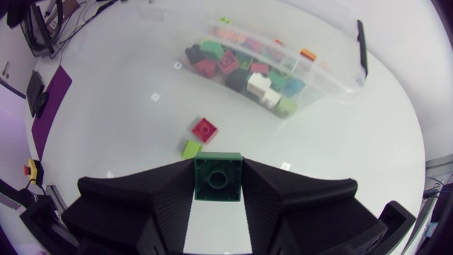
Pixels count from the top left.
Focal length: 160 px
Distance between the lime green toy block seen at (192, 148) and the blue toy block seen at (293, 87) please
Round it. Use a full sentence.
The actual distance between the lime green toy block seen at (192, 148) and the blue toy block seen at (293, 87) is close to 7 in.
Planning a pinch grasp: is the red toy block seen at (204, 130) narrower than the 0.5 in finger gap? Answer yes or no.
no
